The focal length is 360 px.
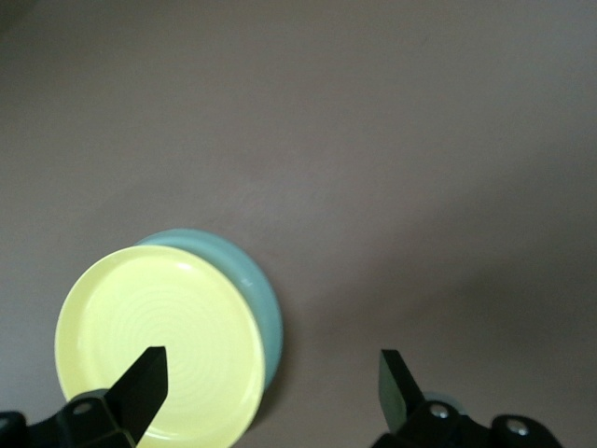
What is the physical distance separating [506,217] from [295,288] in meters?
0.180

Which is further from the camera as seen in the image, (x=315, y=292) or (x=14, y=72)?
(x=14, y=72)

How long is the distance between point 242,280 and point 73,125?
0.770ft

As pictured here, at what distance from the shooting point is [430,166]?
29.2 cm

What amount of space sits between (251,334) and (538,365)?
8.89 inches

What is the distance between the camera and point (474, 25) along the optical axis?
283mm

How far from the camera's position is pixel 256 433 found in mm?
322

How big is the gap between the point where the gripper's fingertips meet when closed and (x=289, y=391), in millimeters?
175

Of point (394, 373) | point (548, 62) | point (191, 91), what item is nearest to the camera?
point (394, 373)

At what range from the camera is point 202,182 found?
0.327 m

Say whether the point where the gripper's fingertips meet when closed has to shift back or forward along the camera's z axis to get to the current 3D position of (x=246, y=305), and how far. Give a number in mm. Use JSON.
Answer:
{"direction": "forward", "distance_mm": 114}

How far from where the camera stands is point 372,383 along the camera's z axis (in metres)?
0.303

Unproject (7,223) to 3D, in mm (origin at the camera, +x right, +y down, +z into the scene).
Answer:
(-302, -2, 368)

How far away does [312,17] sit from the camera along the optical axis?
307 millimetres

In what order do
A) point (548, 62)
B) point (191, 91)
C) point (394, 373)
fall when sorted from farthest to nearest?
point (191, 91)
point (548, 62)
point (394, 373)

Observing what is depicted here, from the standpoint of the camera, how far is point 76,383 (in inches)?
12.08

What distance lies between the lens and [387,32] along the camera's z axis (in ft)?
0.970

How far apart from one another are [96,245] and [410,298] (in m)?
0.297

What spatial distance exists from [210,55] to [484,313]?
1.056 ft

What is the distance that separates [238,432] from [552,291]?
0.877 feet

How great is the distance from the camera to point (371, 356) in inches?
11.91

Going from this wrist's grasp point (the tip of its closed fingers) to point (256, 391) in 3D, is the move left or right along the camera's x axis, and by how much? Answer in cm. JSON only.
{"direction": "left", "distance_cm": 2.4}

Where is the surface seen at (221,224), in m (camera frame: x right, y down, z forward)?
(-0.071, -0.001, 0.325)

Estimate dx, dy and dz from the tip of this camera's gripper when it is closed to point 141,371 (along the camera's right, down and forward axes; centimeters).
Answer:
(-4.5, -0.8, -3.8)

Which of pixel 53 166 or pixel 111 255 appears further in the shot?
pixel 53 166

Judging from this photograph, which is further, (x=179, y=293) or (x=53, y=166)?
(x=53, y=166)

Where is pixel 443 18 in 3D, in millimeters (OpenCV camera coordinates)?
(115, -166, 287)
